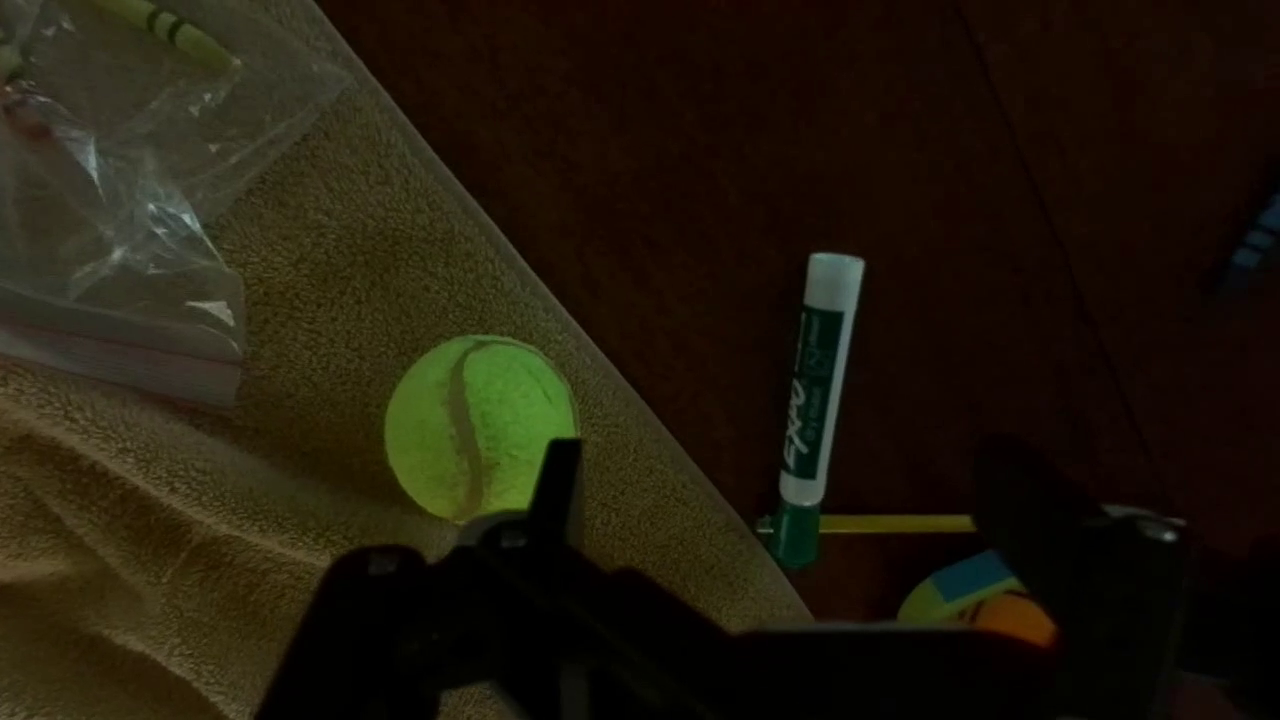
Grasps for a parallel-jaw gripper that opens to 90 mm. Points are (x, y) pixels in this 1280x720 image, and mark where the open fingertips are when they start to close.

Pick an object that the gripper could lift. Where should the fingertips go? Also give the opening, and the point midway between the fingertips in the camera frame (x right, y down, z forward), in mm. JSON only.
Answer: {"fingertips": [[754, 410], [854, 416]], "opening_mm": 38, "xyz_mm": [60, 18, 277]}

